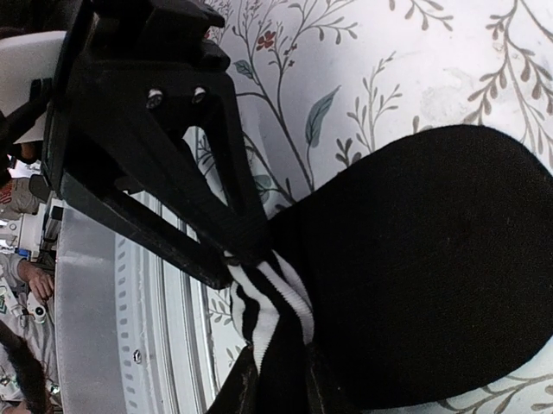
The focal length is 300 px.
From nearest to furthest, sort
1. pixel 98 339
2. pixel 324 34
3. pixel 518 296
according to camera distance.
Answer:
pixel 518 296 → pixel 324 34 → pixel 98 339

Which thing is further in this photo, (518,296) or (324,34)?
(324,34)

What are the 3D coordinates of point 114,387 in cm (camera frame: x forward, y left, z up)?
(19.8, 14.5, -16.2)

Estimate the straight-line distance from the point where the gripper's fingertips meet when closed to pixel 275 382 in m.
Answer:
0.025

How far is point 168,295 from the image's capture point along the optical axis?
0.539ft

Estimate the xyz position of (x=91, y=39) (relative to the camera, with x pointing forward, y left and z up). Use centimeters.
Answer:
(7.1, 6.0, 5.3)

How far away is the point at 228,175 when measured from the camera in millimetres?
106

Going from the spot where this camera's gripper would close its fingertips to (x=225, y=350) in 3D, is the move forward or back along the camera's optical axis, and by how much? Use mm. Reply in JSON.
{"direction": "forward", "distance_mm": 31}

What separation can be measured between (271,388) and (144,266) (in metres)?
0.150

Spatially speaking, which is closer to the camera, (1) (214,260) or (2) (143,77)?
(2) (143,77)

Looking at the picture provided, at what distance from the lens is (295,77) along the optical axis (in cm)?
13.3

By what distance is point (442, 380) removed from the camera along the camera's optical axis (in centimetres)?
6.4

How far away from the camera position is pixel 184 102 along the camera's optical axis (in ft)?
0.321

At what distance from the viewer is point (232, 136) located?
10.8cm

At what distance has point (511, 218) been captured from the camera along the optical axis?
63 mm

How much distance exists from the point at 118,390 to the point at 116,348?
3.9 centimetres

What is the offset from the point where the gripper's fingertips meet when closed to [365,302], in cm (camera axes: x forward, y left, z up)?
(-0.7, -2.6, 2.2)

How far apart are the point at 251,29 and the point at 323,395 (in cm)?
19.9

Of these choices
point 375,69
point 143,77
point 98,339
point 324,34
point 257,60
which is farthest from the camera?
point 98,339

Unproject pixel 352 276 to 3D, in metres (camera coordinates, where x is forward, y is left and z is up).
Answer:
(0.092, -0.024, -0.023)

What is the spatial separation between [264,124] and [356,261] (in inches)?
3.17

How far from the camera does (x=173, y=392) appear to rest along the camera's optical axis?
14.4 cm

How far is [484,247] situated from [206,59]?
0.117 metres

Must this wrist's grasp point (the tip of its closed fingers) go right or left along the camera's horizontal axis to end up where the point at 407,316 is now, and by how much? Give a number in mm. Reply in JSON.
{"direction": "right", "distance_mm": 37}

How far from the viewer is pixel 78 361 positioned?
0.954ft

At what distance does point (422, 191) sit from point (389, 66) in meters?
0.052

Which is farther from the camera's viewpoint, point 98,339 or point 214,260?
point 98,339
